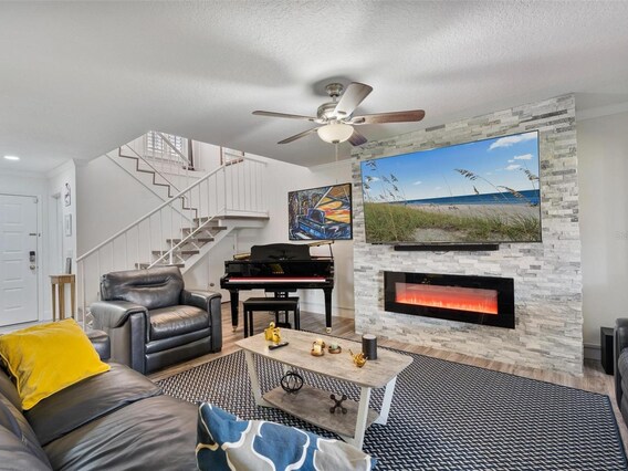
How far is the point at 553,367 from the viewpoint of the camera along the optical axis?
2.95 m

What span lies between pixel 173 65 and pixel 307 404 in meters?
2.41

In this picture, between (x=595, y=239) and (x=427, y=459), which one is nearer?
(x=427, y=459)

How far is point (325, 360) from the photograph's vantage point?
6.69 ft

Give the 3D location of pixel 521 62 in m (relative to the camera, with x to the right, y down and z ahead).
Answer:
(1.38, -1.16, 2.28)

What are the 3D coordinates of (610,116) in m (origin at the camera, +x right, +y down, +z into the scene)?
(2.68, -1.08, 3.11)

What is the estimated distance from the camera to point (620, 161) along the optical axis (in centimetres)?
308

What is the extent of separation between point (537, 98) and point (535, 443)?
2621 mm

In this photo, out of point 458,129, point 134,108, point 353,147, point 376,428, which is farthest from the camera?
point 353,147

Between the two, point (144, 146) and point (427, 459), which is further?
point (144, 146)

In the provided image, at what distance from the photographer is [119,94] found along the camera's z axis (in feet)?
8.19

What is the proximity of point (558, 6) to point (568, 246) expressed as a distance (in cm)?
192

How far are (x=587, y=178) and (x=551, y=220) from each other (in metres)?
0.70

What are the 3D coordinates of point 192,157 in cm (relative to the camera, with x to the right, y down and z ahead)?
(-221, -142, 592)

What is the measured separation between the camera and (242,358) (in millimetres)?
3233

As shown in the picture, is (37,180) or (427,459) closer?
(427,459)

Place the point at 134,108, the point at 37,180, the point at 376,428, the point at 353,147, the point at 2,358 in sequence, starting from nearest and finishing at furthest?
the point at 2,358, the point at 376,428, the point at 134,108, the point at 353,147, the point at 37,180

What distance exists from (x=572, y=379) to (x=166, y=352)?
3.45 metres

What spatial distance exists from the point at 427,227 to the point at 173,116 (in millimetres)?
2736

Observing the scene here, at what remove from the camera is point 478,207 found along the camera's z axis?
3.25 meters

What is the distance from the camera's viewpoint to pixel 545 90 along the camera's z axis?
8.95 feet

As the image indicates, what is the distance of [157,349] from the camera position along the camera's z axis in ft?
9.60

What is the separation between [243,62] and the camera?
213 centimetres
